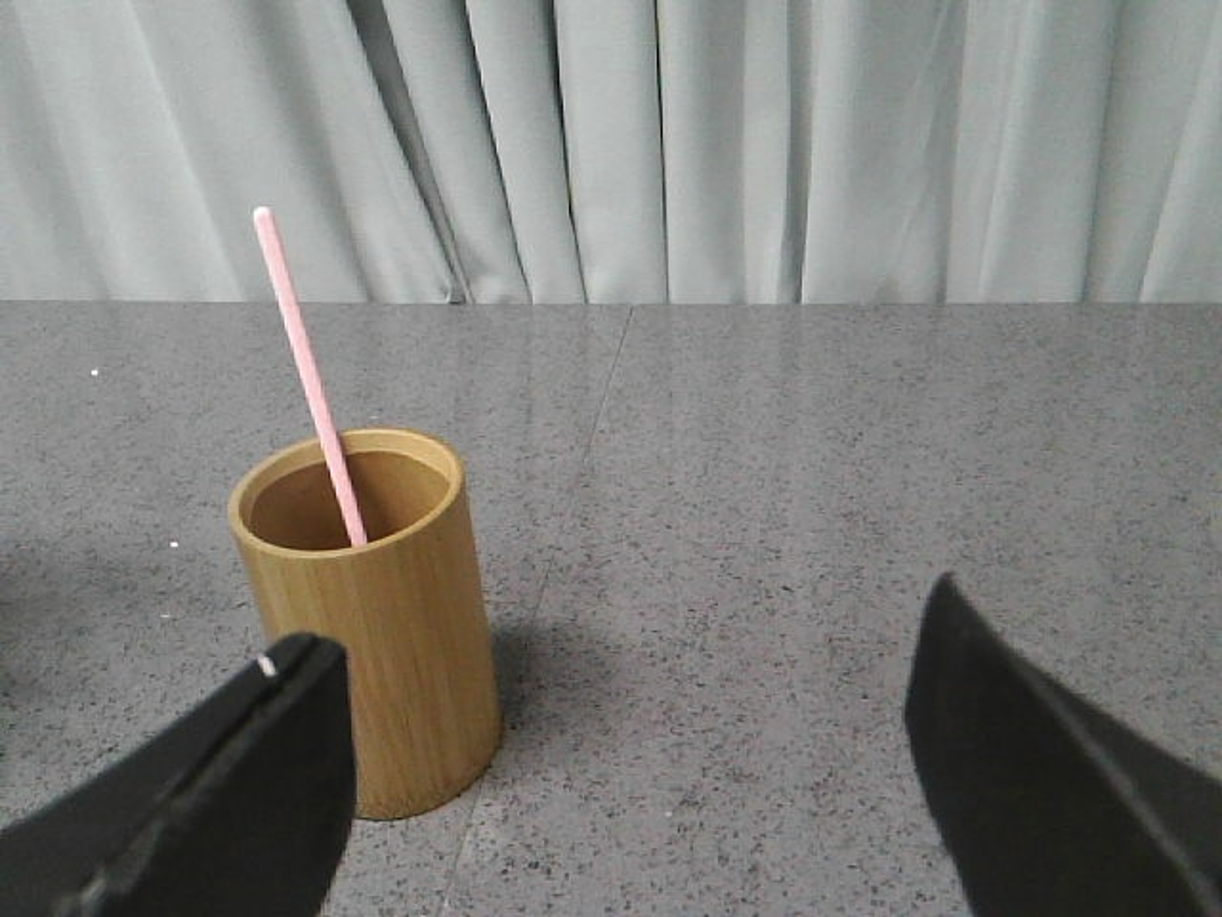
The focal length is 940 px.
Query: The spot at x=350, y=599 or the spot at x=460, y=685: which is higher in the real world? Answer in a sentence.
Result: It's the spot at x=350, y=599.
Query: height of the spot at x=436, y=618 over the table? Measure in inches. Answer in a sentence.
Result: Its height is 3.5 inches.
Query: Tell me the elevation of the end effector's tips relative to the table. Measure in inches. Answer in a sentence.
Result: The tips are 8.8 inches up.
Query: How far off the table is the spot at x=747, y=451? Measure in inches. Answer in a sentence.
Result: It's 0.0 inches up.
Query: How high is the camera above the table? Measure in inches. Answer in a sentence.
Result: It's 12.2 inches up.
